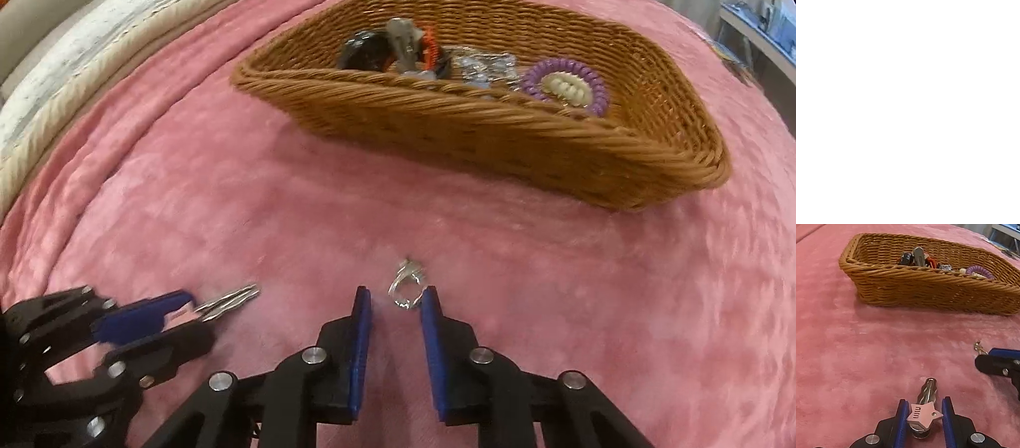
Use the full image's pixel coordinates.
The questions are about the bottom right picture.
Input: Need to know the nearer one: the pink star hair clip at column 924, row 413 or the wicker basket at column 926, row 293.
Output: The pink star hair clip.
Input: Now find how far the pink star hair clip at column 924, row 413 is from the wicker basket at column 926, row 293. [mm]
Output: About 139 millimetres.
Input: What's the camera's distance to pixel column 1004, row 316 in mm?
Output: About 251 millimetres.
Input: Which one's nearer, pixel column 906, row 329 or pixel column 805, row 246?
Output: Pixel column 906, row 329.
Input: Is the gap between the camera and pixel column 997, row 237 smaller than 3600 millimetres?
Output: Yes.
Input: Find the depth of pixel column 823, row 374. [mm]
Output: About 136 millimetres.
Input: If you stretched a string from pixel column 997, row 237 straight to pixel column 933, row 226, how long would it be in mm?
Output: About 1440 millimetres.
Input: If I'm looking through this camera, how far away is pixel column 933, row 226 in mm?
Output: About 974 millimetres.
